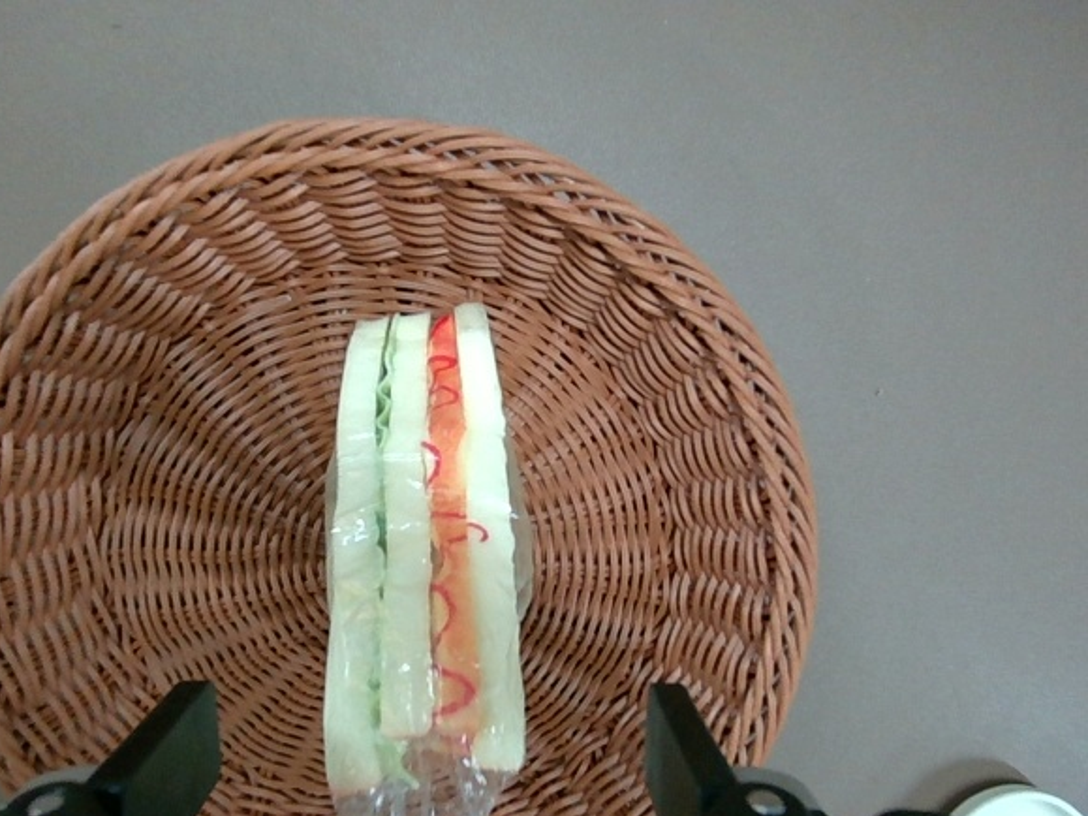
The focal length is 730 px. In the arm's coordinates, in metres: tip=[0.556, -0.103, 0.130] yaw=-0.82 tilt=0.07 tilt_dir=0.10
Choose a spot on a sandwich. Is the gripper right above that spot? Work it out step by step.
Sandwich: pixel (425, 583)
Where the gripper would land: (438, 680)
Error right in the picture ≈ -0.004 m
Error up in the picture ≈ 0.020 m
Picture right, in the arm's axes = (cos(yaw), sin(yaw)) = (cos(-0.82), sin(-0.82)) = (0.682, -0.731)
Picture up, in the arm's axes = (-sin(yaw), cos(yaw)) = (0.731, 0.682)
Move = error right · picture right + error up · picture up = -0.004 · (0.682, -0.731) + 0.020 · (0.731, 0.682) = (0.012, 0.017) m
Target = tip + move = (0.556, -0.103) + (0.012, 0.017) = (0.568, -0.086) m
Distance to move = √(0.012² + 0.017²) = 0.021 m
Lined up (within 0.02 m)? 0.021 ≥ 0.02, so no
